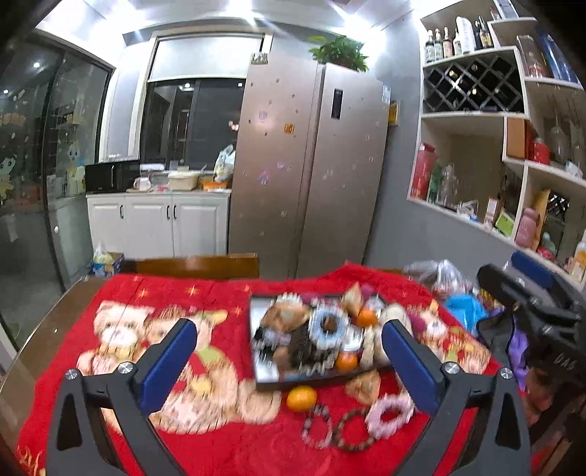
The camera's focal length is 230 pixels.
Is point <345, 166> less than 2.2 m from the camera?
yes
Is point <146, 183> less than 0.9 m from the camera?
no
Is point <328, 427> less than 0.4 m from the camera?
yes
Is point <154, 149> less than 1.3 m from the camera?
no
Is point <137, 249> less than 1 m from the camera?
no
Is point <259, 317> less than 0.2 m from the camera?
no
